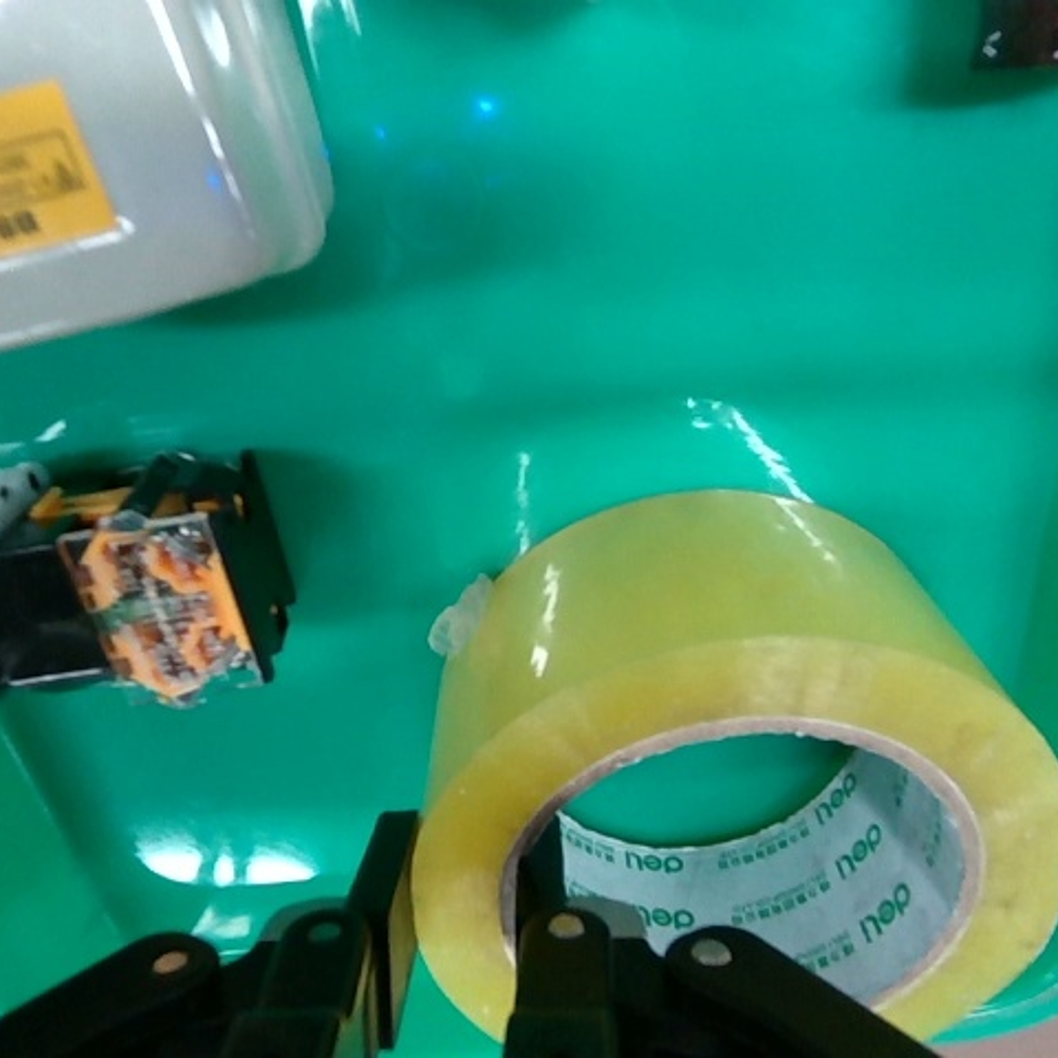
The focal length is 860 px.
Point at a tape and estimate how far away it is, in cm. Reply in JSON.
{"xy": [684, 618], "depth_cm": 12.3}
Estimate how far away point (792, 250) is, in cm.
13.9
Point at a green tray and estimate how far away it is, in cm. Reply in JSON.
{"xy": [655, 243], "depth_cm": 13.8}
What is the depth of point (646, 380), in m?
0.149
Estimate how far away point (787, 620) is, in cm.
12.0
